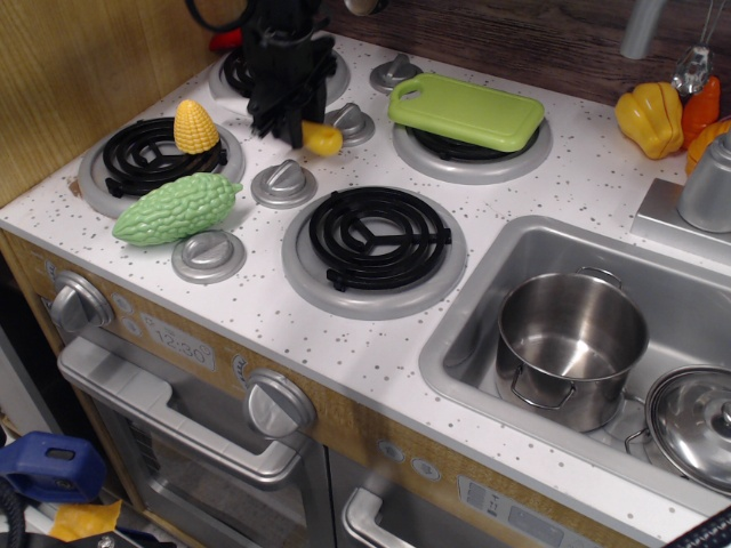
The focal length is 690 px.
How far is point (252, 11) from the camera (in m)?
0.504
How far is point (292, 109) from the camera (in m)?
0.536
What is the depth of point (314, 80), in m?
0.554
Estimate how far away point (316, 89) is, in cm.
55.7
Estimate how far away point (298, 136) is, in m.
0.567
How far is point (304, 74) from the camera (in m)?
0.530
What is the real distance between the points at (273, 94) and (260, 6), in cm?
6.8
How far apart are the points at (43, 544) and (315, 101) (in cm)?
40.4
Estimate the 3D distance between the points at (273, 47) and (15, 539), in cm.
36.3
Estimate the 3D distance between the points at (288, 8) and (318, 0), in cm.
2.6
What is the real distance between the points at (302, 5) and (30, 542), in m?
0.367
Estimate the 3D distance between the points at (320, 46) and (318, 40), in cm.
0.7
